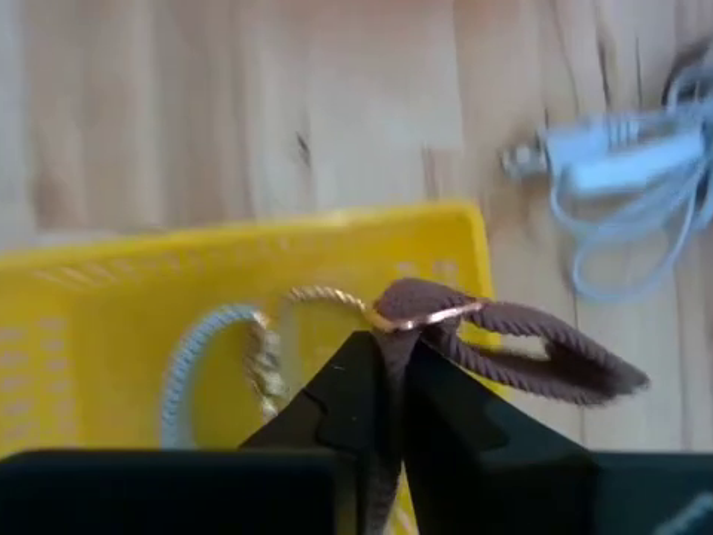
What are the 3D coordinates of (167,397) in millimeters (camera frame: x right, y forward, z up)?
(-72, 180, -49)

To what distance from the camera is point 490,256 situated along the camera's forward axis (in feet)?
0.74

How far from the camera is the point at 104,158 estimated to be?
0.588 feet

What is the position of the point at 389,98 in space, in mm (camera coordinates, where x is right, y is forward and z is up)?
(14, 212, 74)

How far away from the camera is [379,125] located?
0.21 m

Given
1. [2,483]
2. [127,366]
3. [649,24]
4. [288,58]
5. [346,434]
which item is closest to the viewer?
[2,483]

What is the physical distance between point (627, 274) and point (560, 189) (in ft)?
0.22

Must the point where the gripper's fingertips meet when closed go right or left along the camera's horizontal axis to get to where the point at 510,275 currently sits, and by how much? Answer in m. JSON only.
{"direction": "right", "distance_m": 0.065}

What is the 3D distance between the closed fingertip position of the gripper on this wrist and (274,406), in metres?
0.10

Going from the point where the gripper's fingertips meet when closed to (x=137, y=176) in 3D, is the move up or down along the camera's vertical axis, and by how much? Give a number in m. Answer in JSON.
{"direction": "up", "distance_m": 0.054}

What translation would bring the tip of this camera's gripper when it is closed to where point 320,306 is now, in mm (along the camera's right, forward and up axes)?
(-21, 88, 3)

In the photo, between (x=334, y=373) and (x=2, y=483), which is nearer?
(x=2, y=483)

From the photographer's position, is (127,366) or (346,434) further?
(127,366)

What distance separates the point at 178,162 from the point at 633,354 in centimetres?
23.2

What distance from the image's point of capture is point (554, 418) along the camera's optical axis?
23.3cm

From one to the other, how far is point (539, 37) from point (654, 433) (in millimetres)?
205

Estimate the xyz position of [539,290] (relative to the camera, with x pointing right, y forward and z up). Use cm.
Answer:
(8.6, 23.2, -1.1)

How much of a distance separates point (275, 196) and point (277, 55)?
2.30 inches

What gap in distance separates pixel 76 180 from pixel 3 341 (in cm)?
7.0

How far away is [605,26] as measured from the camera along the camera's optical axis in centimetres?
24.5

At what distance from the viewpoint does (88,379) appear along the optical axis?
0.17 metres

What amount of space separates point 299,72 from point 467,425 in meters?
0.17

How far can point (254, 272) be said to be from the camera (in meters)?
0.19

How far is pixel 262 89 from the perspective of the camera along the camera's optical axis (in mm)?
196

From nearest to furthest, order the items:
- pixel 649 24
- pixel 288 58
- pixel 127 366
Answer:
pixel 127 366, pixel 288 58, pixel 649 24

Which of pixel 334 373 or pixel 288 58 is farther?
pixel 288 58

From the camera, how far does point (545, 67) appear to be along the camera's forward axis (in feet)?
0.77
